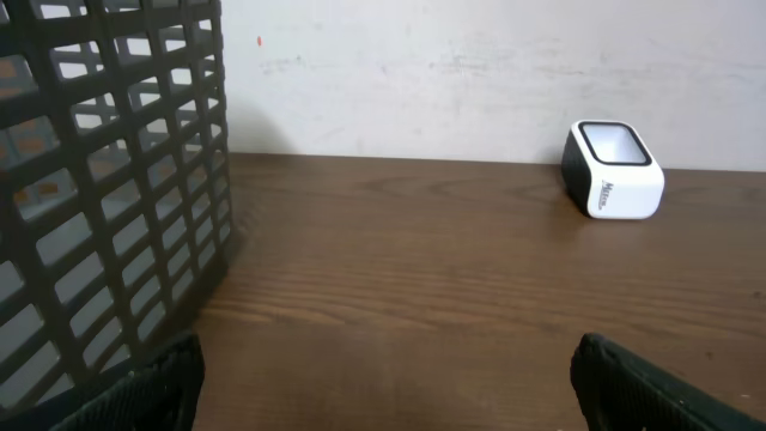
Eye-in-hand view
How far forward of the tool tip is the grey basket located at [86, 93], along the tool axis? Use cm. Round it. 11
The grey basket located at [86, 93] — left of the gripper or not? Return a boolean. true
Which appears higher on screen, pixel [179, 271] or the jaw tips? pixel [179, 271]
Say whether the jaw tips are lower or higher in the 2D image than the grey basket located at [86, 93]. lower
